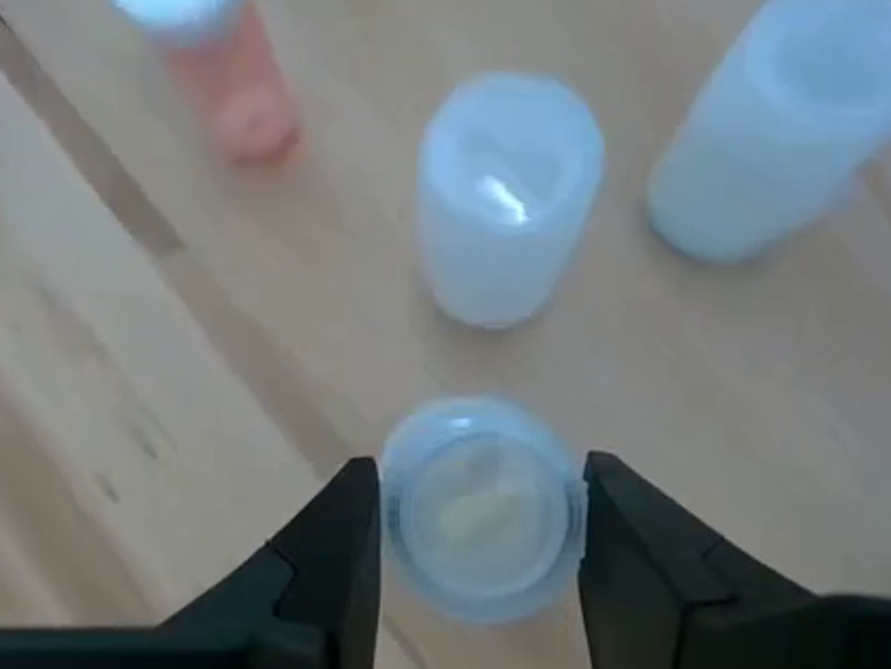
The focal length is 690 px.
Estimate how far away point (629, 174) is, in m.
0.18
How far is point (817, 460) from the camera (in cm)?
16.2
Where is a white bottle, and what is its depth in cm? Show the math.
Position in the image: (821, 82)
Endpoints: (727, 55), (851, 175)
Size in the image = sqrt((851 - 727)^2 + (175 - 55)^2) = 173 px
Physical size ≈ 3.1 cm
Distance from the camera = focal length * physical size / size in the image = 690 * 3.1 / 173 = 12.4 cm
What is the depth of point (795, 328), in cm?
16.7
